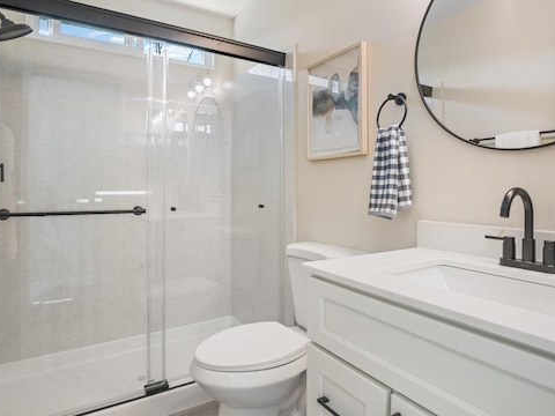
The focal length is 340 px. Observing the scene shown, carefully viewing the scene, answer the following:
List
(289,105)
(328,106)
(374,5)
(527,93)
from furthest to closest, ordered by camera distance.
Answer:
1. (289,105)
2. (328,106)
3. (374,5)
4. (527,93)

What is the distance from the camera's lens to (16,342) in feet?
6.70

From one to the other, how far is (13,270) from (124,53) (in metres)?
1.54

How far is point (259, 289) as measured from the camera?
239 cm

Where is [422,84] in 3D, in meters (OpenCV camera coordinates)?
(0.57, -0.48, 1.31)

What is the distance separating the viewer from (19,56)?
2.02m

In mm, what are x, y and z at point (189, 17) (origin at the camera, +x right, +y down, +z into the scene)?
(-678, -1461, 2594)

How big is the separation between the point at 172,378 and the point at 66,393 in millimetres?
559

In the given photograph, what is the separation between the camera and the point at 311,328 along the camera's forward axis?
963 mm

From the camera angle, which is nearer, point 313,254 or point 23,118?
point 313,254

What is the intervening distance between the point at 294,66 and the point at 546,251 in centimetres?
165

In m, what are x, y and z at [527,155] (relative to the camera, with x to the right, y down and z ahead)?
(0.77, -0.16, 1.02)

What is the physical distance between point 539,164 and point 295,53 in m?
1.49

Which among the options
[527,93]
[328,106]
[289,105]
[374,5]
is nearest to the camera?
[527,93]

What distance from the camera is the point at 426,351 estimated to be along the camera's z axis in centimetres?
66

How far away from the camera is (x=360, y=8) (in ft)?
5.23

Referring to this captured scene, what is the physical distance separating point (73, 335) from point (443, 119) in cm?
244

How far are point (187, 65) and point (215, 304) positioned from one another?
1753 mm

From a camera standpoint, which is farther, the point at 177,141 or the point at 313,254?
the point at 177,141

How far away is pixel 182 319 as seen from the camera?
2.46 meters

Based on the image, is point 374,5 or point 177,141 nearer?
point 374,5

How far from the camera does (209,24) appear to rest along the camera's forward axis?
2692mm

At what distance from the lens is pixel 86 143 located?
2213mm
